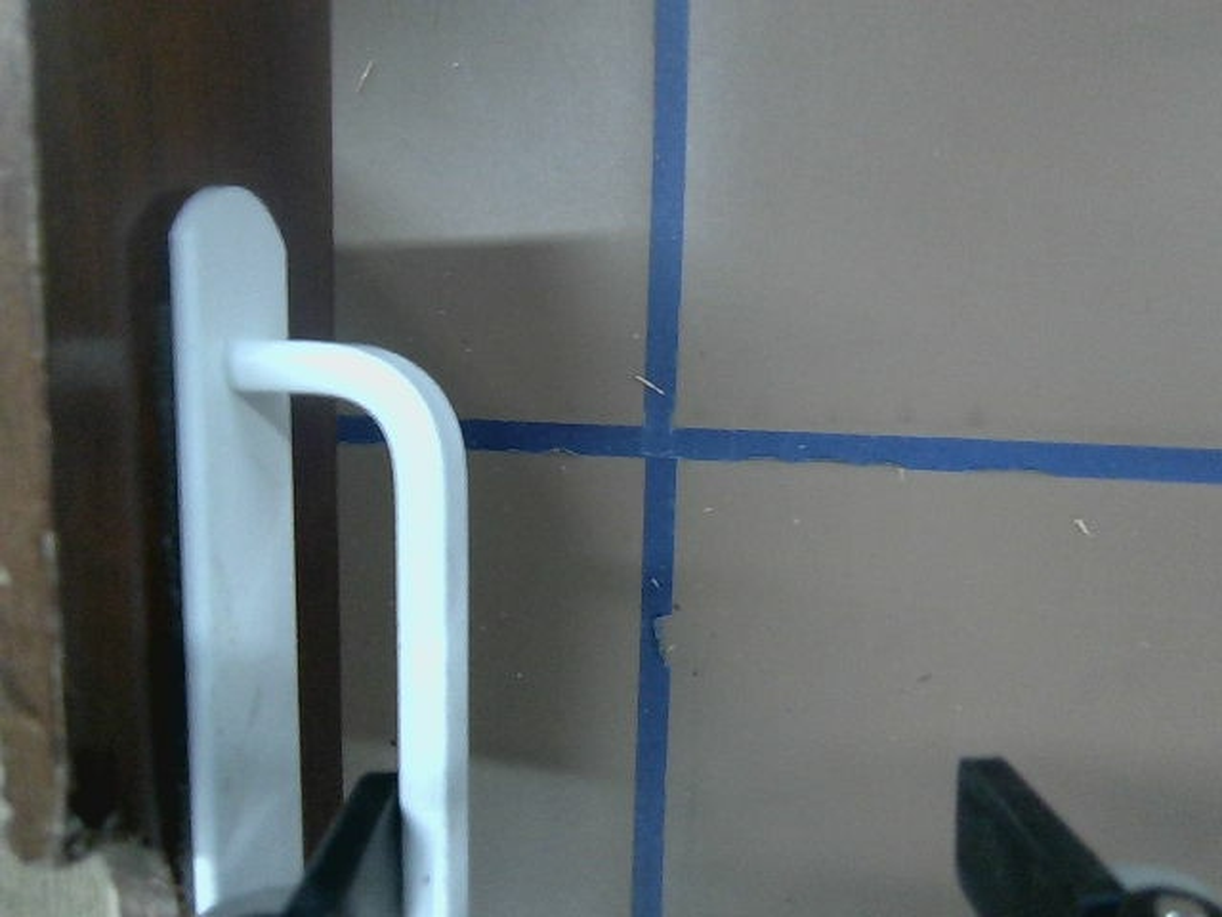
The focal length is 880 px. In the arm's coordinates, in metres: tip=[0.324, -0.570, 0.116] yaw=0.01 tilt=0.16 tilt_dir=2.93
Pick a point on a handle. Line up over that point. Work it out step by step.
Handle: pixel (239, 371)
Spot straight below the gripper: (714, 626)
Error right in the image ≈ -0.059 m
Error up in the image ≈ 0.075 m
Image right, in the arm's axes = (cos(yaw), sin(yaw)) = (cos(0.01), sin(0.01)) = (1.000, 0.010)
Image up, in the arm's axes = (-sin(yaw), cos(yaw)) = (-0.010, 1.000)
Move = error right × image right + error up × image up = -0.059 × (1.000, 0.010) + 0.075 × (-0.010, 1.000) = (-0.060, 0.074) m
Target = tip + move = (0.324, -0.570) + (-0.060, 0.074) = (0.264, -0.496) m
Distance to move = √((-0.060)² + 0.074²) = 0.095 m
Lined up already (within 0.02 m)? 0.095 ≥ 0.02, so no
